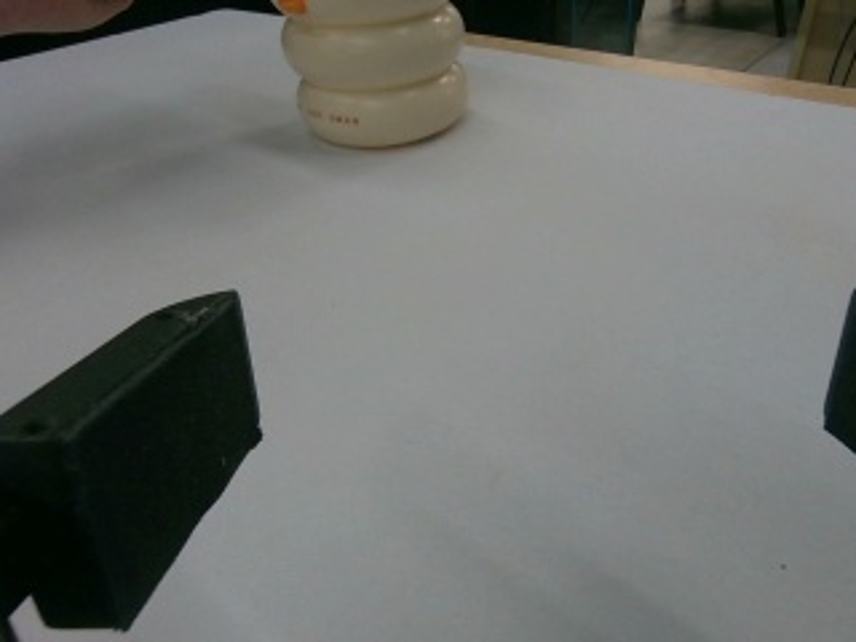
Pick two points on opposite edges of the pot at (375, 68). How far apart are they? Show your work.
Real span ≈ 9.1 cm
Opposite edges: (300, 74), (464, 74)
Span in the image = 464 - 300 = 164 px
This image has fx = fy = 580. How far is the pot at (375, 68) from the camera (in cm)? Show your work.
Depth = focal length * real span / span in the image = 580 * 9.1 / 164 = 32.2 cm
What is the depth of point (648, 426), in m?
0.172
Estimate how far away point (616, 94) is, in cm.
39.0
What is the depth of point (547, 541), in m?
0.146
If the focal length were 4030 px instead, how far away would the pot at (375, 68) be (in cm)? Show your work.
Depth = focal length * real span / span in the image = 4030 * 9.1 / 164 = 223.6 cm
